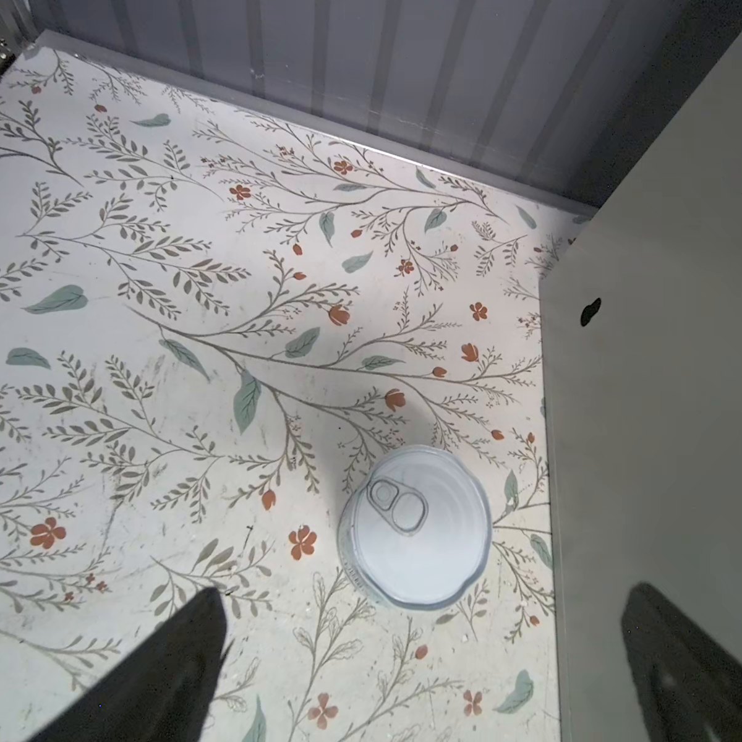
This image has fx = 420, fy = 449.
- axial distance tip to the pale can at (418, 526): 3.7 inches
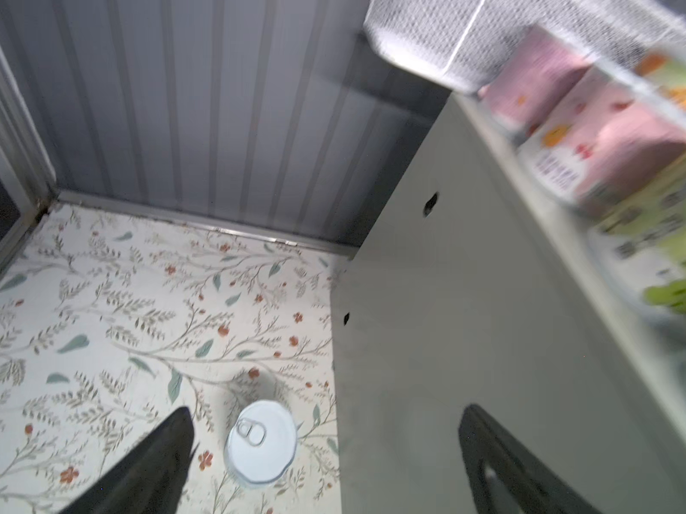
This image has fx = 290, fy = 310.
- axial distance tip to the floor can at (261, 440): 5.3 inches
